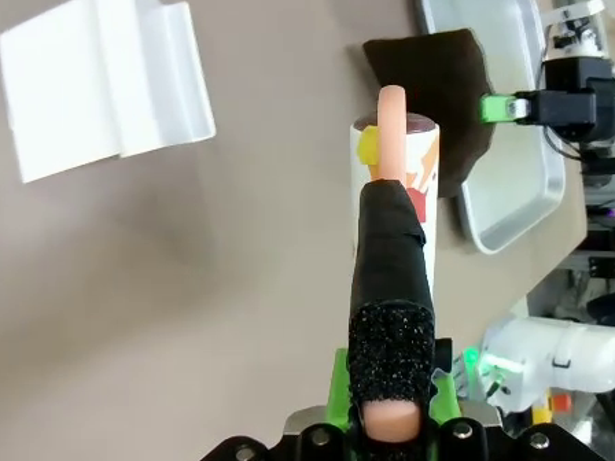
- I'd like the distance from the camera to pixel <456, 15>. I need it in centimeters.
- About 57.9 centimetres from the camera.
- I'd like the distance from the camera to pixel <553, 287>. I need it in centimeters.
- About 232.1 centimetres from the camera.
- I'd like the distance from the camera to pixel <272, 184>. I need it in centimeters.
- About 42.1 centimetres from the camera.
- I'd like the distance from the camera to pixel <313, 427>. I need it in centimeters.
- About 10.1 centimetres from the camera.
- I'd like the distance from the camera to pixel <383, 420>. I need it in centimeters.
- About 10.5 centimetres from the camera.
